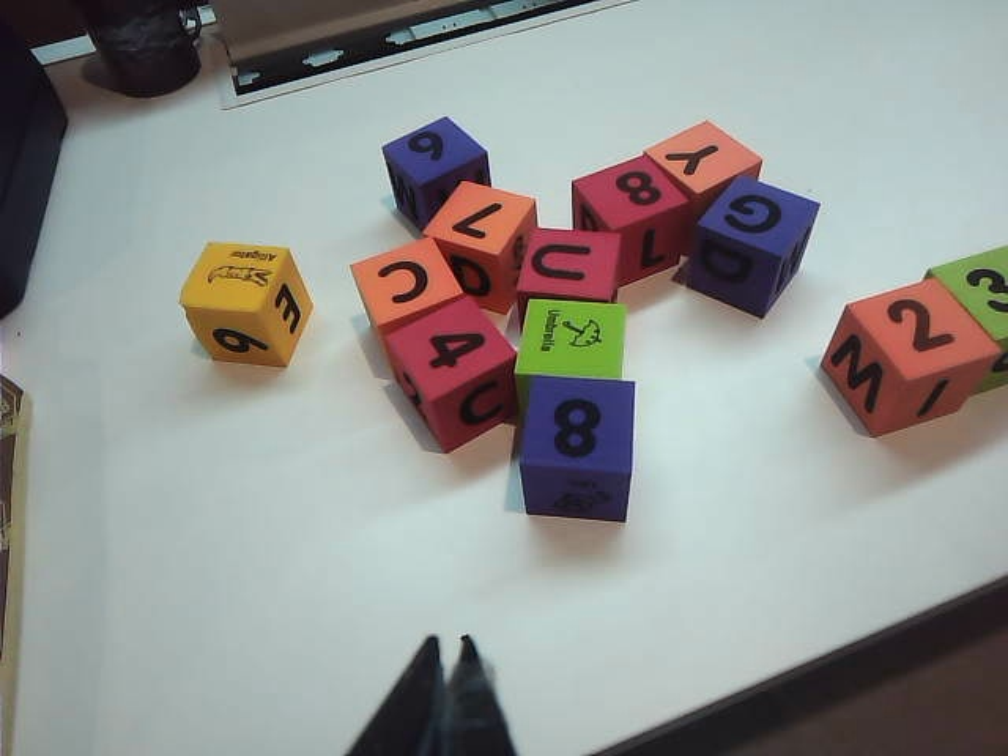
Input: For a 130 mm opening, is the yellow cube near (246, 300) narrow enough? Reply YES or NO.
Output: YES
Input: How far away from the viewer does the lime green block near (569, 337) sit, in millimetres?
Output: Its depth is about 358 mm.
